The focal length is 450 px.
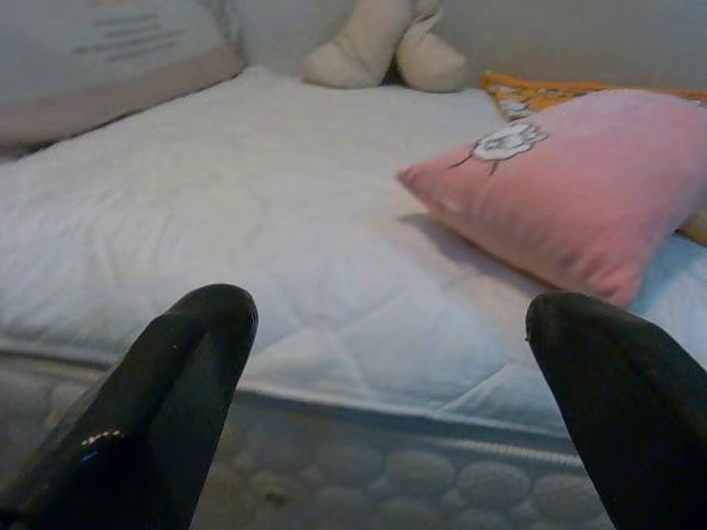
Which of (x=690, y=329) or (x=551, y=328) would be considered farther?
(x=690, y=329)

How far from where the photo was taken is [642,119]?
1.482 feet

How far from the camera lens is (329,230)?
1.744 ft

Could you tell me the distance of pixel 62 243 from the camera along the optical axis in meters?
0.492

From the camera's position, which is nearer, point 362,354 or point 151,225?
point 362,354

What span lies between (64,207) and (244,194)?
218mm

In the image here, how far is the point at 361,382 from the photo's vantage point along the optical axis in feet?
1.258

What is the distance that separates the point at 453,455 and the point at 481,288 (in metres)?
0.157

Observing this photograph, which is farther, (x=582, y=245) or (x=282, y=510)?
(x=282, y=510)

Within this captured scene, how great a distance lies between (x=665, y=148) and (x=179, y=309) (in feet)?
1.572

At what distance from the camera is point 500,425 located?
14.77 inches

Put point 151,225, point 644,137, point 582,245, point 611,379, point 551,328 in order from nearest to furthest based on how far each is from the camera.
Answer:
1. point 611,379
2. point 551,328
3. point 582,245
4. point 644,137
5. point 151,225

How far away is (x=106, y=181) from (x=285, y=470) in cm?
47.1

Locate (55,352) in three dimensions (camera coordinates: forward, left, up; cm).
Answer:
(41.0, 27.3, -7.9)

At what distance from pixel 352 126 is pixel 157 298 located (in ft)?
1.979

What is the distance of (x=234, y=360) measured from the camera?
0.297ft

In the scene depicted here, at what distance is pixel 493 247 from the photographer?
1.415 feet

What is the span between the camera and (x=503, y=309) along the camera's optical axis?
0.429 m

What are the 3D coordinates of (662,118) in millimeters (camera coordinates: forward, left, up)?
(456, -305, 148)

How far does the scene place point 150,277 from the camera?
0.450 metres

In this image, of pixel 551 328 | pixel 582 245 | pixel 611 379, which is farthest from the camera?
pixel 582 245

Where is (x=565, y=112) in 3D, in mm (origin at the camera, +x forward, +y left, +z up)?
(490, -223, 166)

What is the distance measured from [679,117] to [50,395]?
26.21 inches
